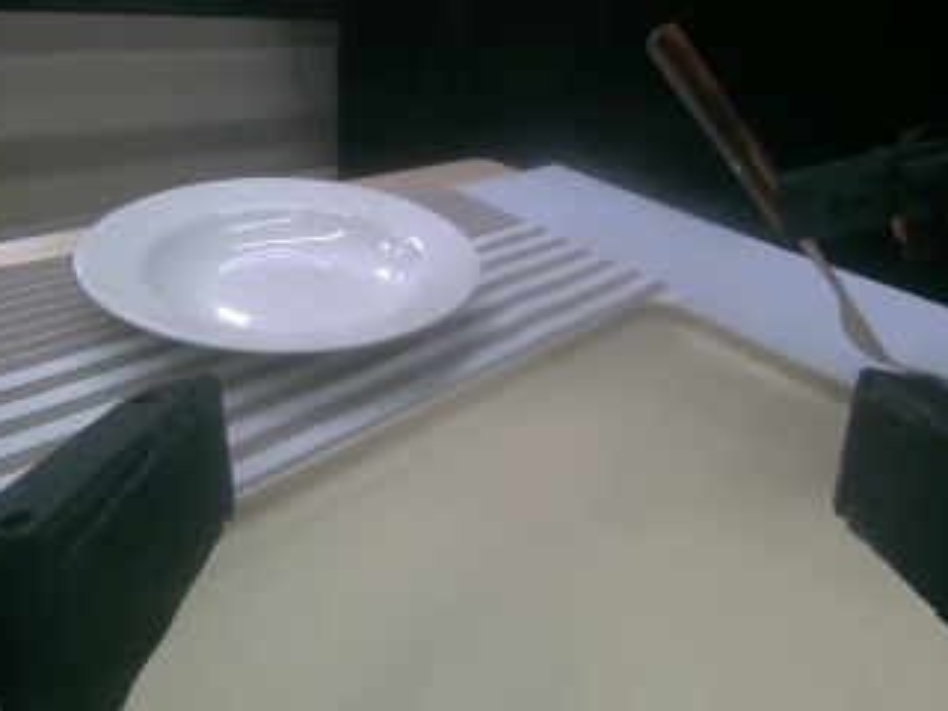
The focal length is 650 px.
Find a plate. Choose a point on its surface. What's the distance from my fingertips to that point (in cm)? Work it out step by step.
Where the fingertips would meet: pixel (523, 398), depth: about 11.4 cm
Plate: pixel (262, 265), depth: about 39.4 cm
Forward = object depth - fingertip depth = 39.4 - 11.4 = 28.0 cm
Right of the fingertips: about -13.6 cm
Down from the fingertips: about -6.3 cm
Distance = sqrt(forward^2 + right^2 + down^2) = sqrt(28.0^2 + (-13.6)^2 + (-6.3)^2) = 31.8 cm
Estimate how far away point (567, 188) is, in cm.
61.4
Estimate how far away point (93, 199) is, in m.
1.42
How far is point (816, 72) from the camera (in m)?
0.81
